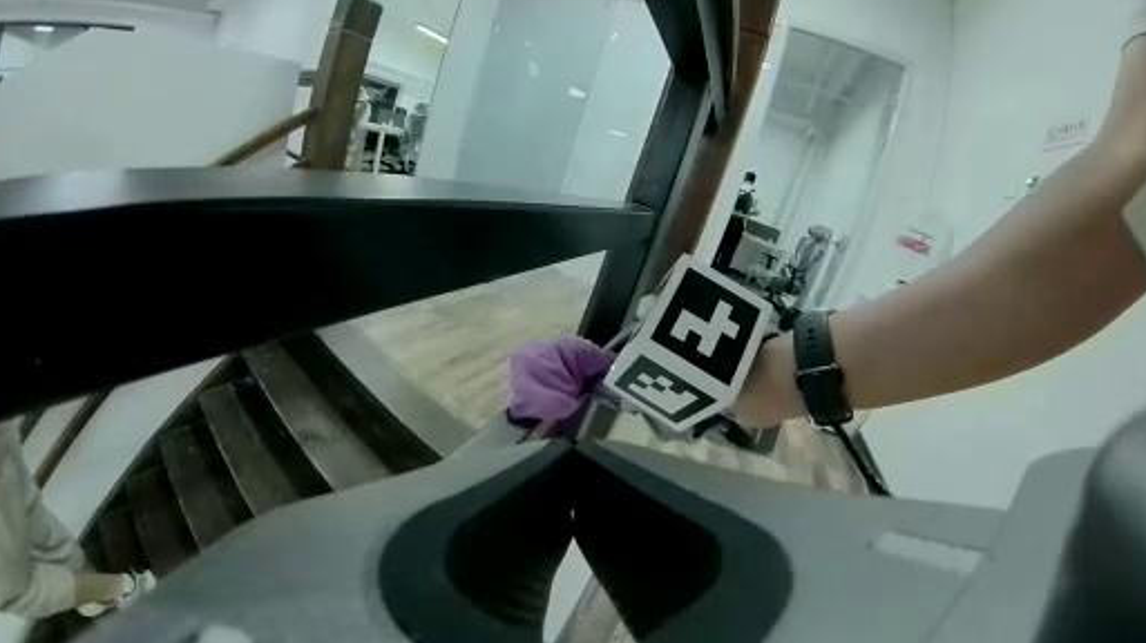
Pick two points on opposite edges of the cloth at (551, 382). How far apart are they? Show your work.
Actual size ≈ 8.8 cm
Opposite edges: (511, 364), (590, 400)
Apparent size = √((590 − 511)² + (400 − 364)²) = 87 px
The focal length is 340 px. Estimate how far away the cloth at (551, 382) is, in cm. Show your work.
Depth = focal length × actual size / apparent size = 340 × 8.8 / 87 = 34.4 cm
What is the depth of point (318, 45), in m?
1.611
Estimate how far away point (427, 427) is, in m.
0.873
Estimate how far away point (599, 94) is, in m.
2.405
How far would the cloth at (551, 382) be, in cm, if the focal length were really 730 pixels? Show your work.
Depth = focal length × actual size / apparent size = 730 × 8.8 / 87 = 73.8 cm
